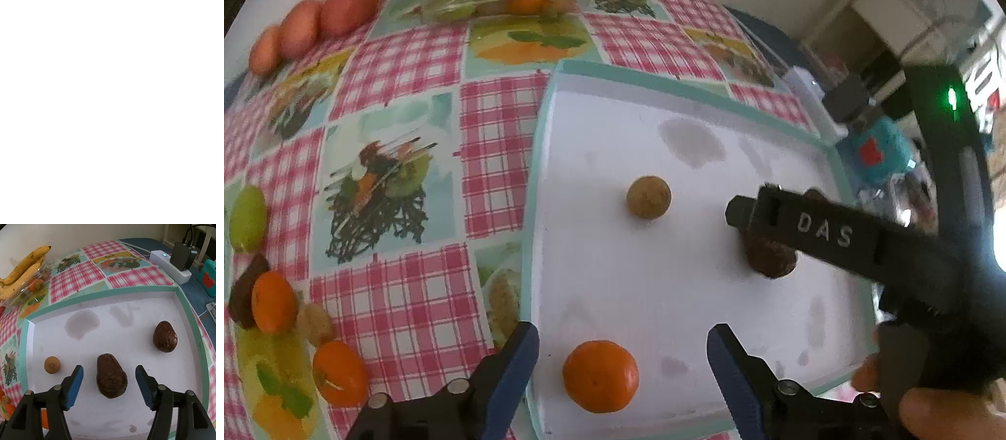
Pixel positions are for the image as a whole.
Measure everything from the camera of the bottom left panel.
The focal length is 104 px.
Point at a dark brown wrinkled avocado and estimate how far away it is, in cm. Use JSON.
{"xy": [111, 378], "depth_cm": 10.7}
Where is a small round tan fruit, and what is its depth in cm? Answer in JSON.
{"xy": [52, 365], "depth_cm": 12.6}
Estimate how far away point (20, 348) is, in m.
0.133
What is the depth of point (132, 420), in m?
0.114
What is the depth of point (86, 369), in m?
0.142
